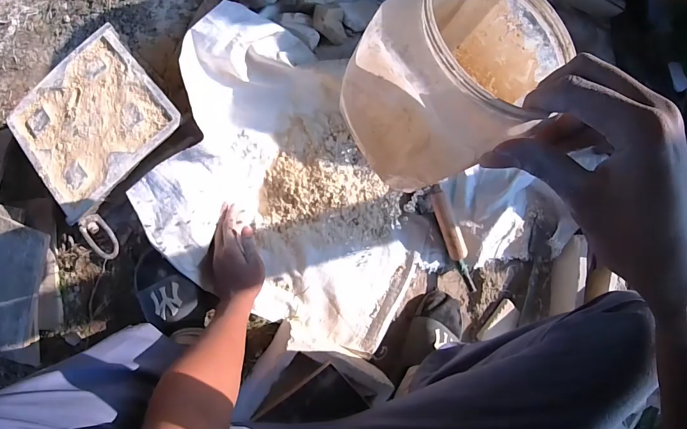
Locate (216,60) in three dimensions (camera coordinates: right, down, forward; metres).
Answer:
(-0.195, -0.253, 0.581)

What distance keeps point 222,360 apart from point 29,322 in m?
0.410

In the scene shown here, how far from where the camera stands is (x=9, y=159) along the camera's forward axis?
21.45 inches

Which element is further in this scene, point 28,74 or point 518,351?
point 28,74

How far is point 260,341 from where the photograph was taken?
2.064ft

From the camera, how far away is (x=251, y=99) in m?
0.651

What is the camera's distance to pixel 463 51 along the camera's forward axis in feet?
1.004

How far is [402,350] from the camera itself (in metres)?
0.697

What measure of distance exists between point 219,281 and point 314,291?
6.33 inches

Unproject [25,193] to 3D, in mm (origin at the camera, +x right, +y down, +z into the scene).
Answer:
(-613, -54, 585)

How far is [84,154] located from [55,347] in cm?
37.2

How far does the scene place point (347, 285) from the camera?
669mm

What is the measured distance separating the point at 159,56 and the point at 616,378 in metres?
0.845

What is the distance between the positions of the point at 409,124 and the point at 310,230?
44.8 centimetres

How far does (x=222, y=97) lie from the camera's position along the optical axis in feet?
2.026

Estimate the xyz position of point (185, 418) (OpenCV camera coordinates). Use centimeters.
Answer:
(-14.1, 18.9, 30.7)

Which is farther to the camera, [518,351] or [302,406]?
[302,406]

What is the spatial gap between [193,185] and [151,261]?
163 millimetres

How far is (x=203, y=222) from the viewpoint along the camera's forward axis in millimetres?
583

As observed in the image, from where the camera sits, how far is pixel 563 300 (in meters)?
0.746
